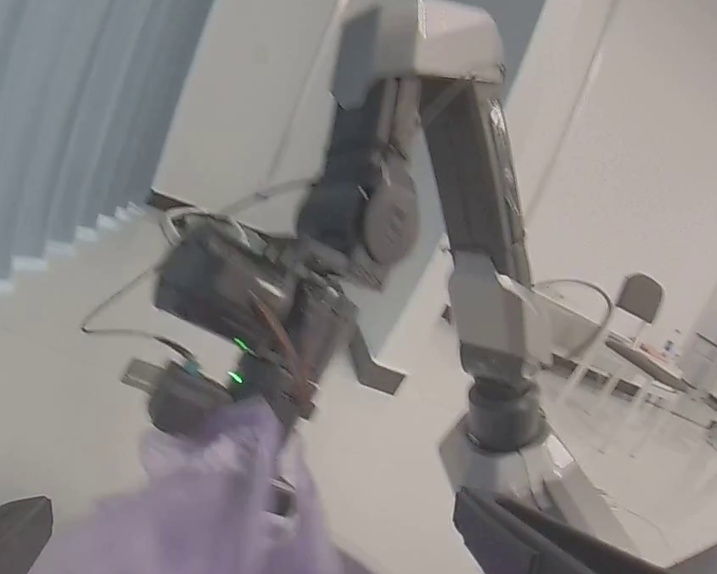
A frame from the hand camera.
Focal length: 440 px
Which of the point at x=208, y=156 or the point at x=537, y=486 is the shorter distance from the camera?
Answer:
the point at x=537, y=486
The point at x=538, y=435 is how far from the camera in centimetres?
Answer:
48.0 centimeters
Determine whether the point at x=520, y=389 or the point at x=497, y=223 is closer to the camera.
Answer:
the point at x=497, y=223
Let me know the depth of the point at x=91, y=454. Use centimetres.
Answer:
63.9 centimeters
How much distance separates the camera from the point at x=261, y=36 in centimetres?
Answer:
198.1 centimeters
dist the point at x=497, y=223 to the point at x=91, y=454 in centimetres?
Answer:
71.9 centimeters
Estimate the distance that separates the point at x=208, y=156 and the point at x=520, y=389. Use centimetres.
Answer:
206.9 centimeters
